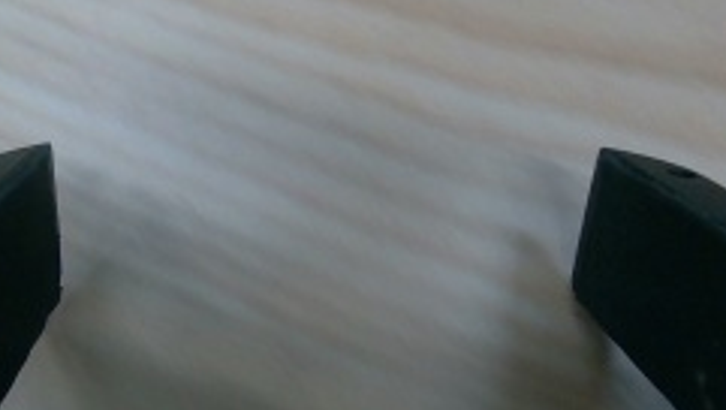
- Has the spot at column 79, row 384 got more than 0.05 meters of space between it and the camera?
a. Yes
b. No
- a. Yes
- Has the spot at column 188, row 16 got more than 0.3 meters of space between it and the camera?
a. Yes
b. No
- b. No
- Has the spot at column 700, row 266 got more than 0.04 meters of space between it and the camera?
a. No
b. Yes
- b. Yes
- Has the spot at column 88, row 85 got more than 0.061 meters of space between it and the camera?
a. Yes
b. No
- a. Yes
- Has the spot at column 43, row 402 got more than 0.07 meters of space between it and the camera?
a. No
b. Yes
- b. Yes
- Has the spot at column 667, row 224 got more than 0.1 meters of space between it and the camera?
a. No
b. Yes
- a. No
